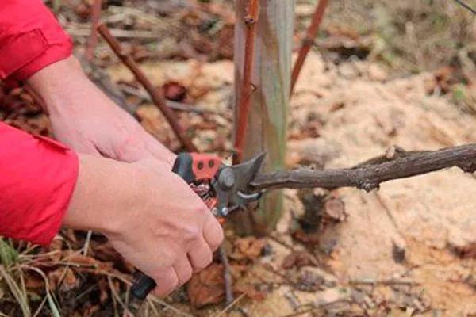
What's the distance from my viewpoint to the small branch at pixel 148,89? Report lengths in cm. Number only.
138.2
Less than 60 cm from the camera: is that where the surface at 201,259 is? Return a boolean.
false
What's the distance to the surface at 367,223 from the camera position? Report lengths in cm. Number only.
140.3
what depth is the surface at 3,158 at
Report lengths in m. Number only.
1.005
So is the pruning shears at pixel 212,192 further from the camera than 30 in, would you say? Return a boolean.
true
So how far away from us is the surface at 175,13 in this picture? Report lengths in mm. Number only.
1867
